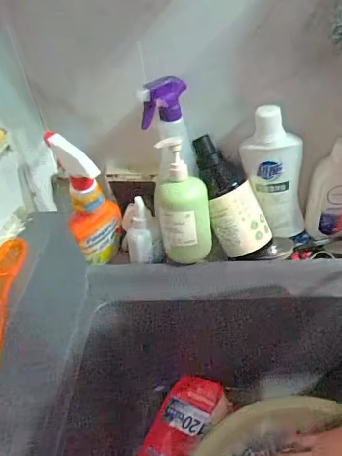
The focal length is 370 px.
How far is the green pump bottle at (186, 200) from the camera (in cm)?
57.0
